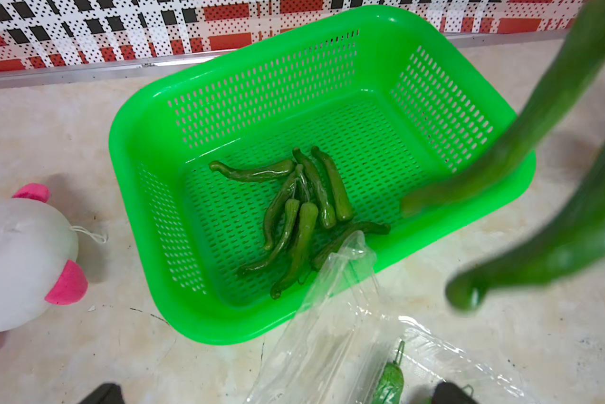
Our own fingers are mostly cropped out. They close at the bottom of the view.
displacement to the green basket @ 362,86, fingertip origin, gripper axes
Give it in inches.
right by 4.9 inches, up by 1.6 inches and forward by 16.5 inches
Distance, please: fingertips to the striped plush toy @ 8,270. Give it in inches.
about 12.0 inches
